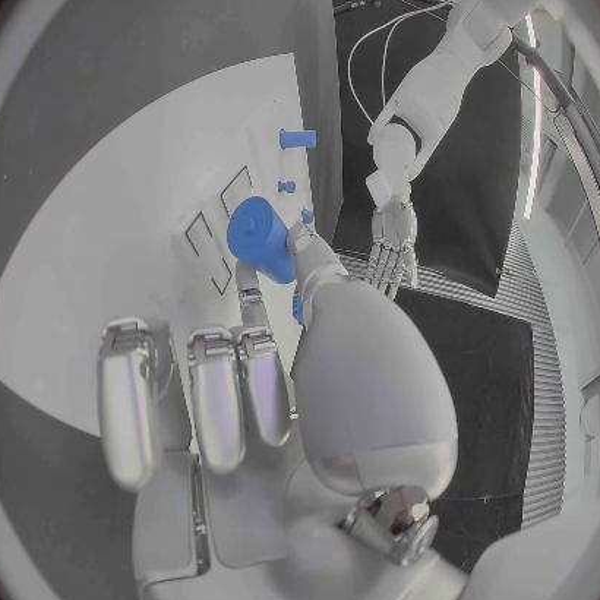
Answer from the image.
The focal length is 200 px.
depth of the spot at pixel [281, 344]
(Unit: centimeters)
Around 32.7 cm.
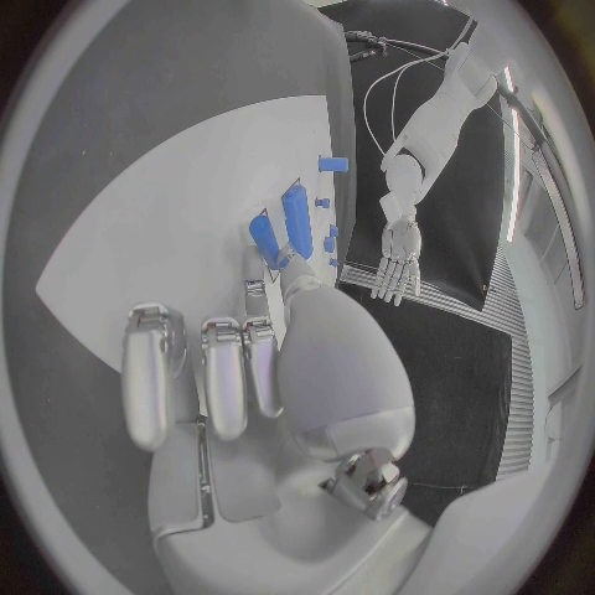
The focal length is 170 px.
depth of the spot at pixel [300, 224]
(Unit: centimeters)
Around 15.6 cm.
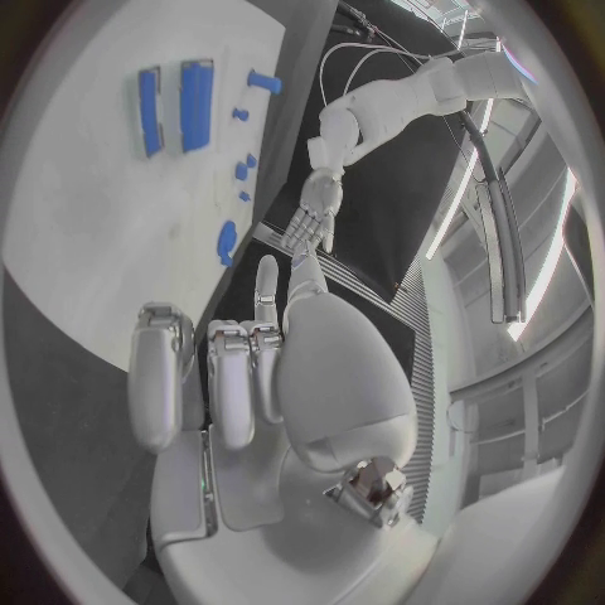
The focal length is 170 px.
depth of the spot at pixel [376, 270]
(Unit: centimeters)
Around 109.5 cm.
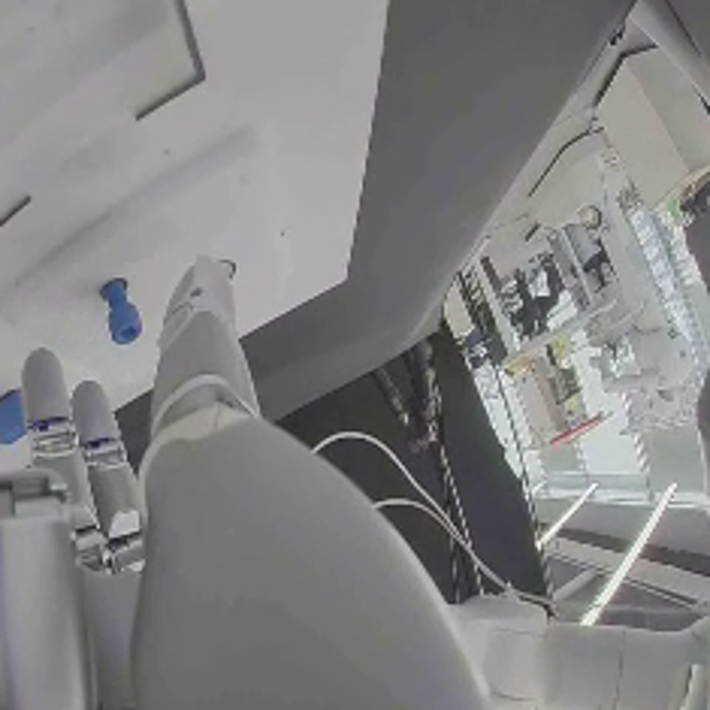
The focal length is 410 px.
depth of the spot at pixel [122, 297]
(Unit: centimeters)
Around 14.1 cm.
